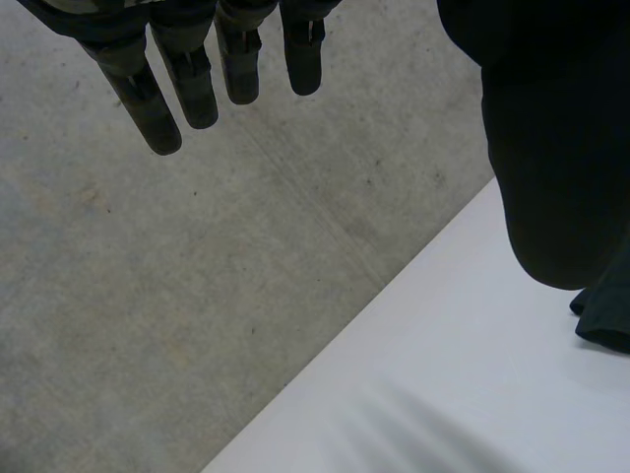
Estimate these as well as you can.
camera-to-pixel <375, 134> distance (mm): 667
pixel <375, 134> → pixel <383, 194> length (mm): 105
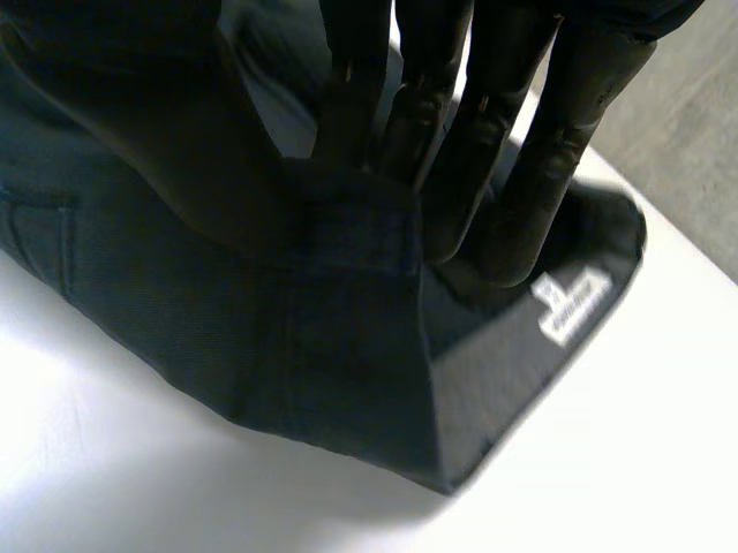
camera-to-pixel <652, 161> distance (mm): 626
pixel <632, 116> → pixel <590, 180> length (mm): 133
